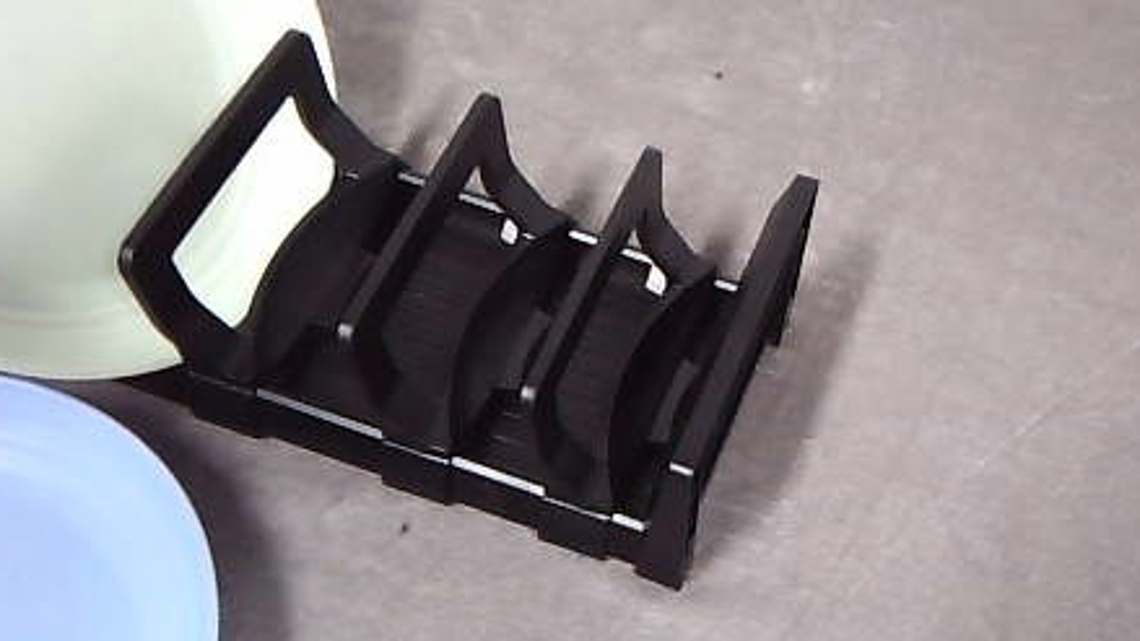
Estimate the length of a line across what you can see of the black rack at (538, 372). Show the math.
Actual size ~ 18.1 cm
Edge pixels: (173, 178), (747, 385)
Apparent size = sqrt((747 - 173)**2 + (385 - 178)**2) = 610 px
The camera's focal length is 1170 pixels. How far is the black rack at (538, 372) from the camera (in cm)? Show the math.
Distance from the camera = focal length * actual size / apparent size = 1170 * 18.1 / 610 = 34.7 cm
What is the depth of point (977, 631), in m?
0.389
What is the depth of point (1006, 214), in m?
0.475
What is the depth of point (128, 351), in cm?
36.9
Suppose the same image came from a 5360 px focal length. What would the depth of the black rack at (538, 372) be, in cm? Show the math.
Distance from the camera = focal length * actual size / apparent size = 5360 * 18.1 / 610 = 159.0 cm
